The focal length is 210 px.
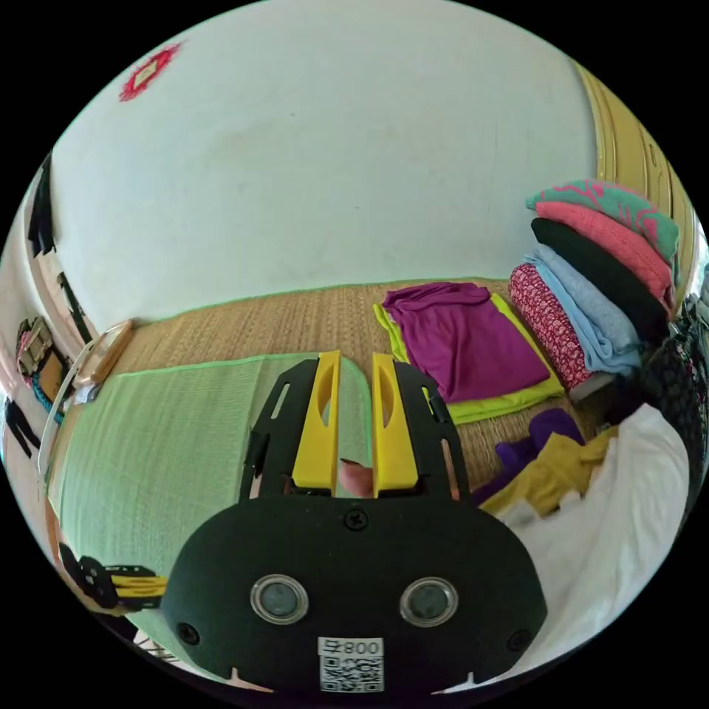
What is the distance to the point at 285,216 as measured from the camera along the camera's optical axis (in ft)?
1.455

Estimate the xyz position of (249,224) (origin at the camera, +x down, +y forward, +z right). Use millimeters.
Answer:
(-363, 446, -290)

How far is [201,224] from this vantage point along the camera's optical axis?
0.417 m

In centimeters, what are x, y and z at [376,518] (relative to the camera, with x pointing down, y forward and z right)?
(4.2, 4.5, 0.5)

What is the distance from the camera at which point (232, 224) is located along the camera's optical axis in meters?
0.436

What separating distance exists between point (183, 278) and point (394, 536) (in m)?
0.854

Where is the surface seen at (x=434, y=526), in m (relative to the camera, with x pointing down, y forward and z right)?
(0.044, 0.042, 0.021)

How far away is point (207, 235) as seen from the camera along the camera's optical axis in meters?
0.447

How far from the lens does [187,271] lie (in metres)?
0.521

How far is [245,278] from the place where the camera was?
566 mm

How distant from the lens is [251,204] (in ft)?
1.326

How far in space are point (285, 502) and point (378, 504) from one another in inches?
1.01

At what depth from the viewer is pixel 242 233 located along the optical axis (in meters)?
0.462

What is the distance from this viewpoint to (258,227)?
0.456m
